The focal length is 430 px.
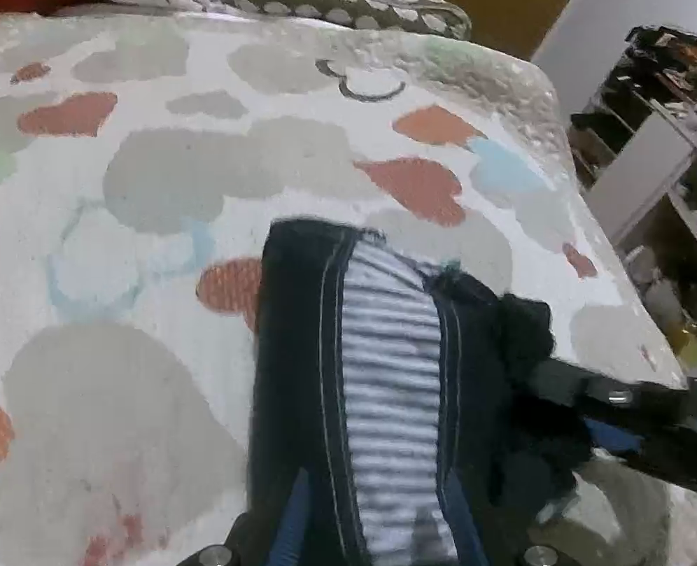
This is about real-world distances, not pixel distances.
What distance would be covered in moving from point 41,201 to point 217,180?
0.118 meters

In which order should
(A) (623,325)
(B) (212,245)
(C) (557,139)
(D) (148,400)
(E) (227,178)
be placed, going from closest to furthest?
(D) (148,400), (B) (212,245), (E) (227,178), (A) (623,325), (C) (557,139)

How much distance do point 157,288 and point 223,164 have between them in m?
0.118

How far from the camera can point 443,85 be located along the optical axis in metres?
0.530

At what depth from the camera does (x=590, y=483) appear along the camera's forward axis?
20.3 cm

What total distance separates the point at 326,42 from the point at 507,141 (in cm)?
28.6

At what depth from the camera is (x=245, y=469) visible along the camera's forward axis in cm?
15.9

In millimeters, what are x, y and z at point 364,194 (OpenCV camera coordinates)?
(11, -65, 312)

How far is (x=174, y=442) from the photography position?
0.157 meters

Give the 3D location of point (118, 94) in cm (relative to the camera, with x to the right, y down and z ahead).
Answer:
(-20.4, -17.6, 32.0)

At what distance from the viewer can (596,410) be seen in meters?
0.141

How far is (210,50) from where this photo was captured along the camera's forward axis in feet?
1.356

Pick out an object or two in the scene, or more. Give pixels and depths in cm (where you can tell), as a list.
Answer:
- bed [31,282]: 18.1 cm
- pants [382,395]

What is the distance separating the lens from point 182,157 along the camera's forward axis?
27.8cm

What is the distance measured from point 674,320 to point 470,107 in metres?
1.184

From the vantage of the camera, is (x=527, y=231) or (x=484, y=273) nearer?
(x=484, y=273)

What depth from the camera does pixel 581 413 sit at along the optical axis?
14.7cm

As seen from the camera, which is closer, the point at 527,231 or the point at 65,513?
the point at 65,513
